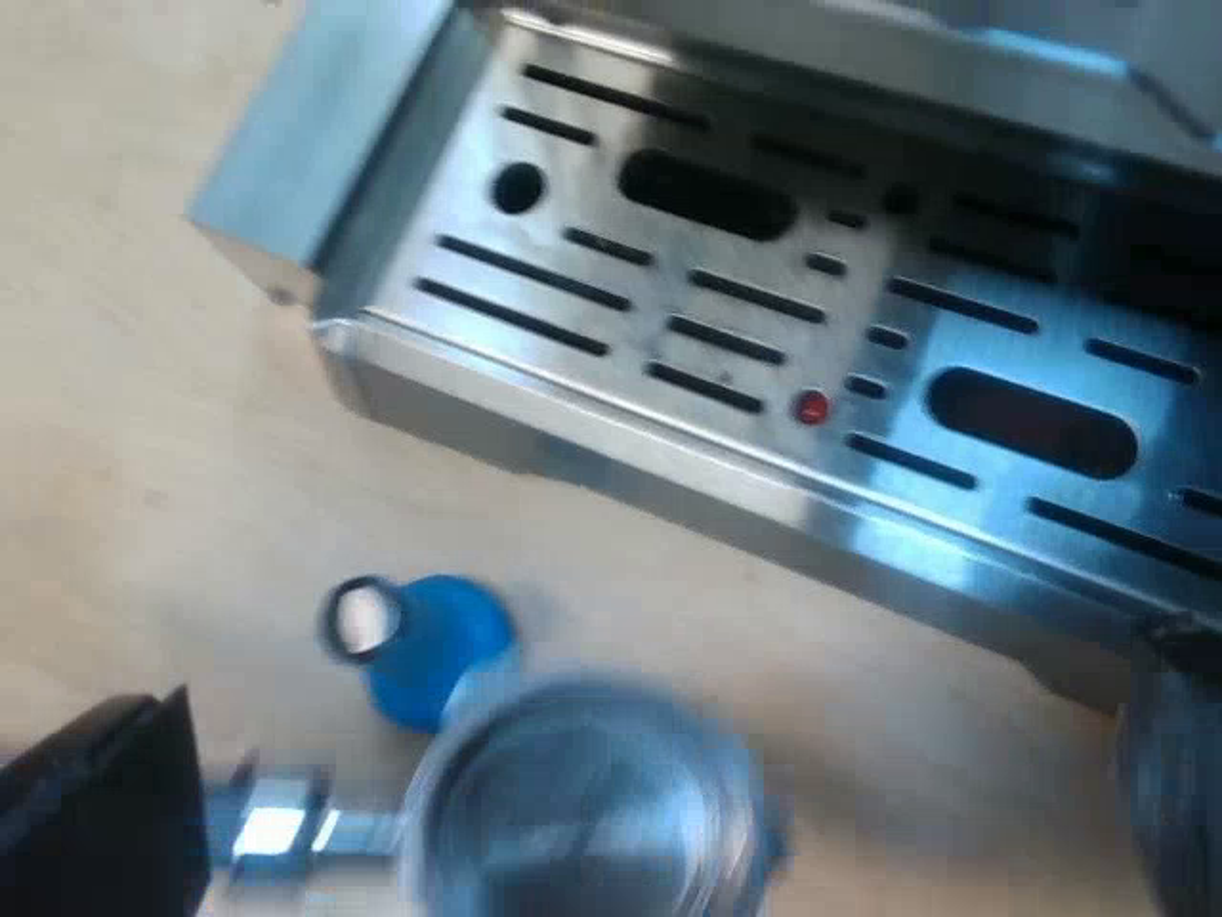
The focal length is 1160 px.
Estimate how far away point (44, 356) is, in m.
0.445
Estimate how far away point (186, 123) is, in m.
0.465
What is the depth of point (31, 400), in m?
0.440
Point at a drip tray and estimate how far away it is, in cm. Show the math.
Location: (923, 354)
Endpoints: (749, 545), (859, 123)
Size in pixels = √((859 - 749)² + (545 - 123)²) = 436 px
True size ≈ 12.8 cm
Depth = focal length × true size / size in pixels = 1160 × 12.8 / 436 = 34.1 cm
